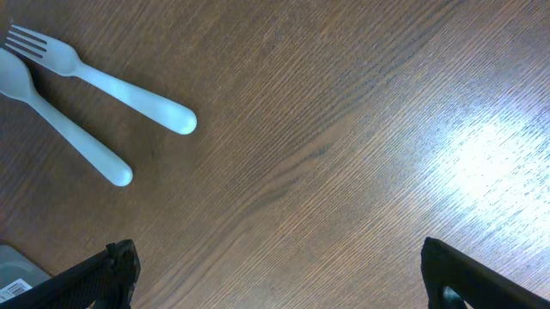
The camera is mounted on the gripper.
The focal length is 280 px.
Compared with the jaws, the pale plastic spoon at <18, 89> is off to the left.
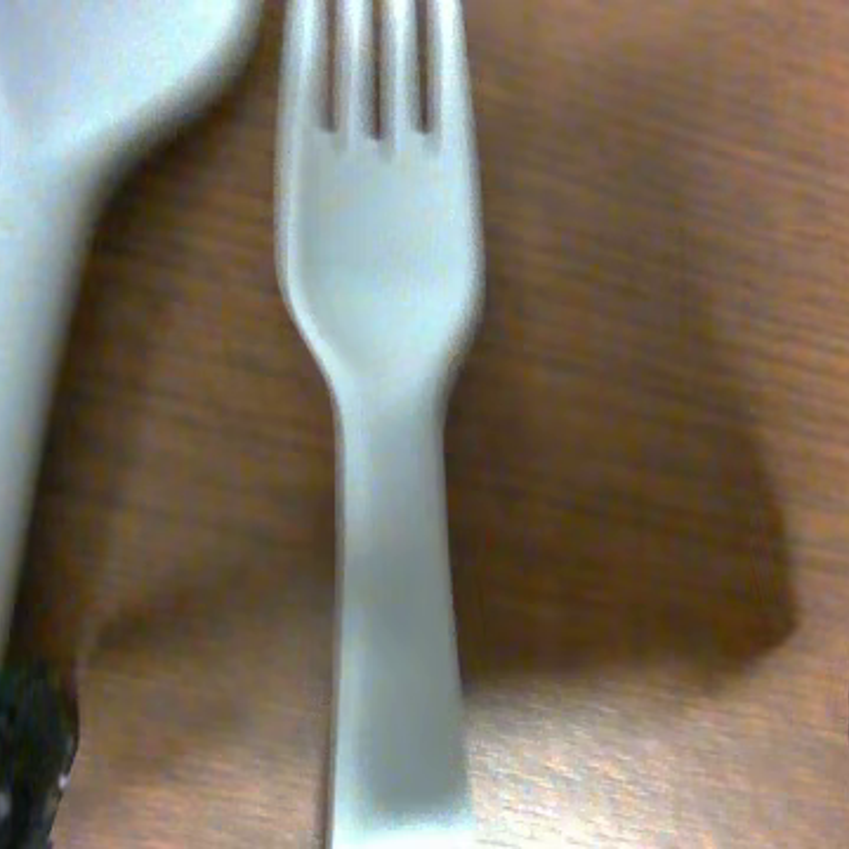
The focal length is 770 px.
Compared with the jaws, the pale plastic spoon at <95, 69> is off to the left.
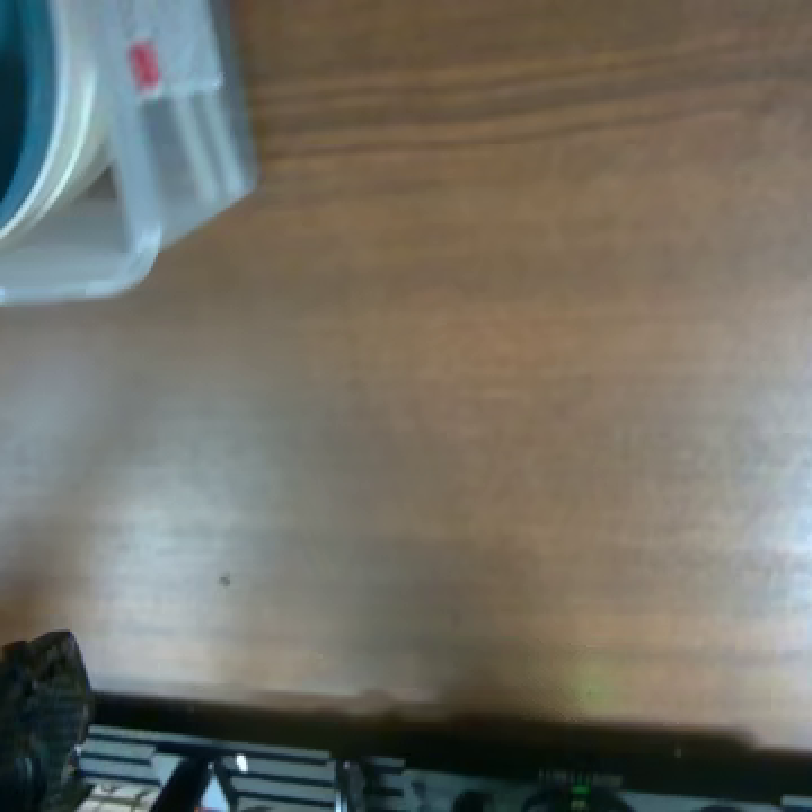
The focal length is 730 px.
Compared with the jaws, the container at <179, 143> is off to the left.
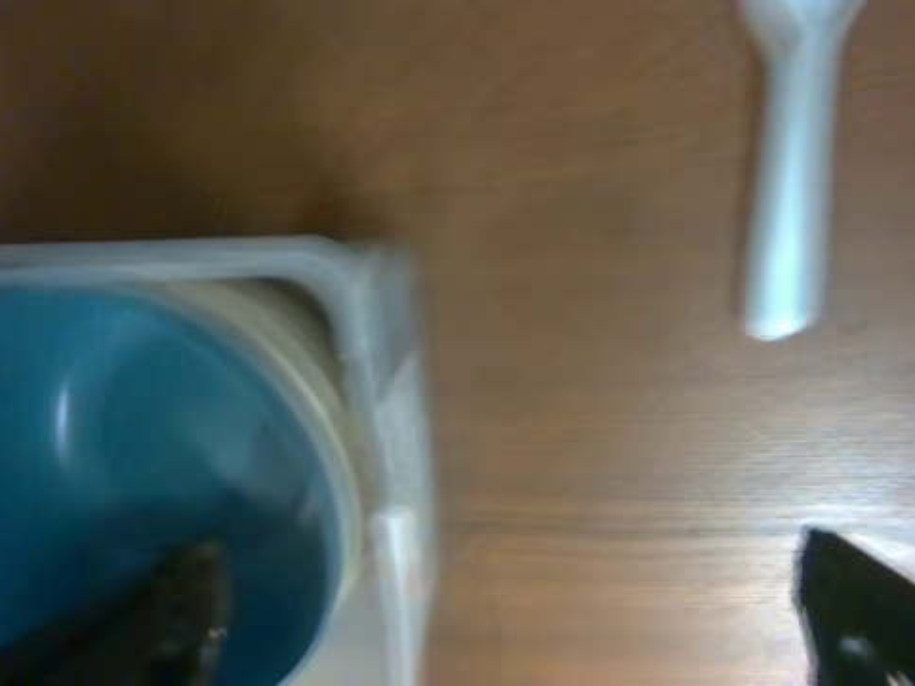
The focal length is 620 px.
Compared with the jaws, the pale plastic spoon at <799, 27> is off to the right.
